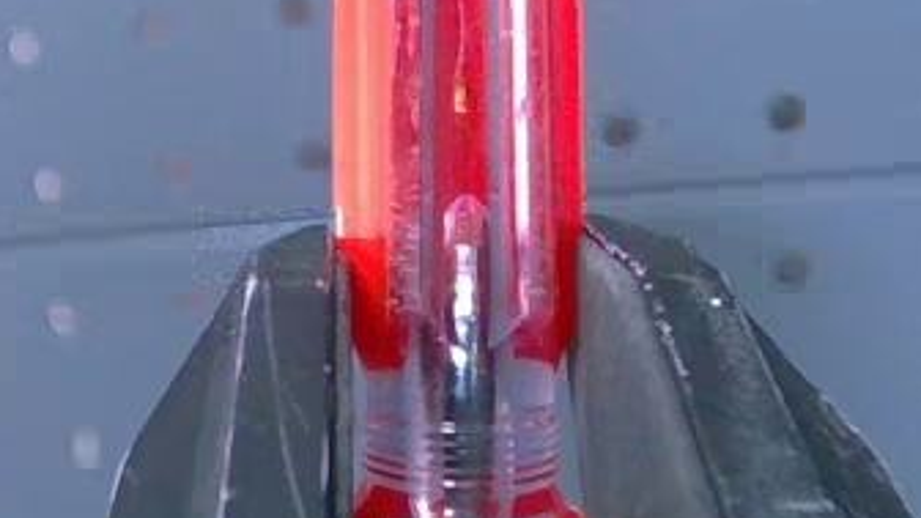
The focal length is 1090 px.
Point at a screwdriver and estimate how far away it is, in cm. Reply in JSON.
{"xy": [456, 64], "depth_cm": 9.9}
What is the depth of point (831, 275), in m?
0.182
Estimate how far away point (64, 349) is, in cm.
20.2
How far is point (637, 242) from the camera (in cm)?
9.6
